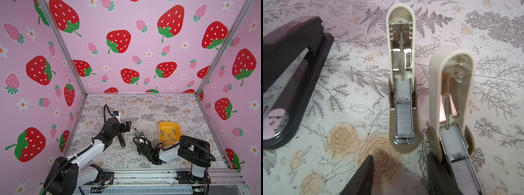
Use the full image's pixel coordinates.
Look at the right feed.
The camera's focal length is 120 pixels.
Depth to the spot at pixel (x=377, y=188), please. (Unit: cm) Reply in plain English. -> The distance between the lens and the spot at pixel (x=377, y=188) is 9.4 cm.
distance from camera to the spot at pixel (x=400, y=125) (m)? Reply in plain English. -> From the viewpoint of this photo, the spot at pixel (x=400, y=125) is 0.097 m away.
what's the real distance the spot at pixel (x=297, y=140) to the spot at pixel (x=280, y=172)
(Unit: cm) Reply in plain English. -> Measured point to point, the spot at pixel (x=297, y=140) and the spot at pixel (x=280, y=172) are 2.6 cm apart.
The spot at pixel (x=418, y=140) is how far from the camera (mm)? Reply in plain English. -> The camera sees the spot at pixel (x=418, y=140) at a depth of 98 mm.
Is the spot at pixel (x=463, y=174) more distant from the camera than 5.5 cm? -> yes
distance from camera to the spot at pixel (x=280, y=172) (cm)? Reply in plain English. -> Along the camera's viewing axis, the spot at pixel (x=280, y=172) is 10.7 cm out.
